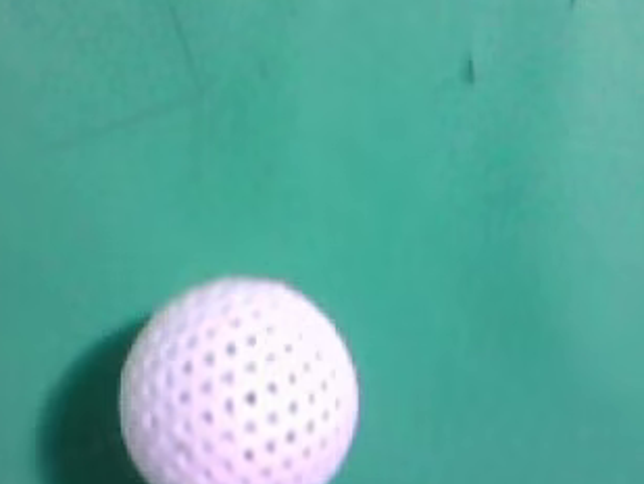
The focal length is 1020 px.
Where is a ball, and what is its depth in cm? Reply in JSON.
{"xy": [240, 378], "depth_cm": 15.7}
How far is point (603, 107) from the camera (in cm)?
18.8
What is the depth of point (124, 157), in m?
0.191
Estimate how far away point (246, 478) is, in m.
0.159
